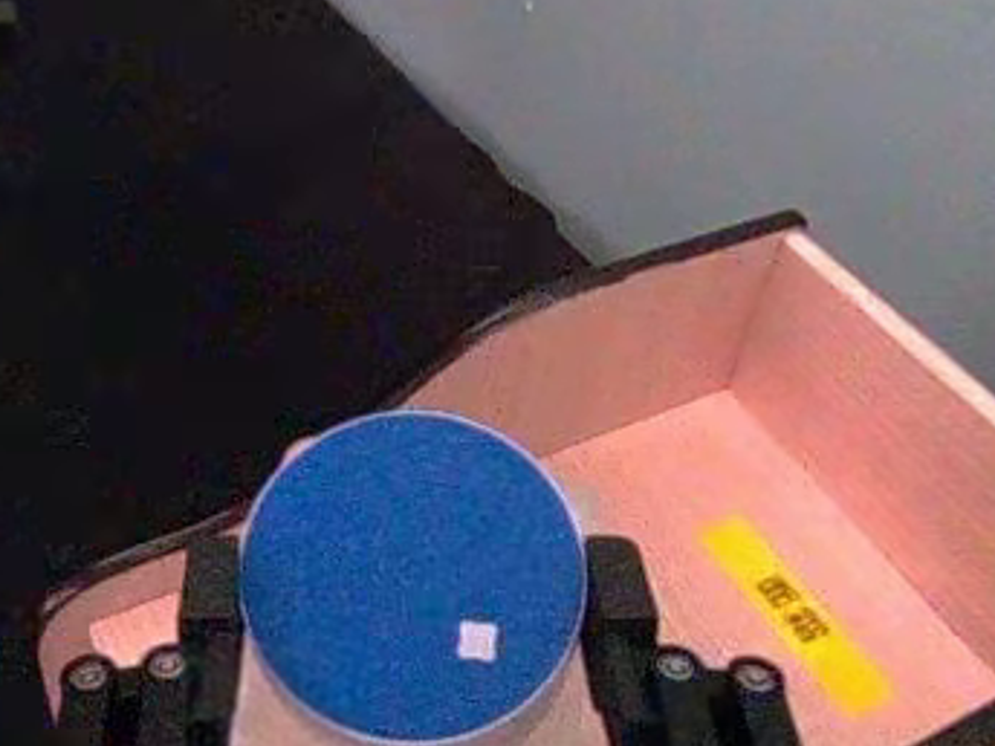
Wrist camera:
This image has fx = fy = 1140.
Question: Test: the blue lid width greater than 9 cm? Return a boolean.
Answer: false

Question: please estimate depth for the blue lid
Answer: That's 15.0 cm.

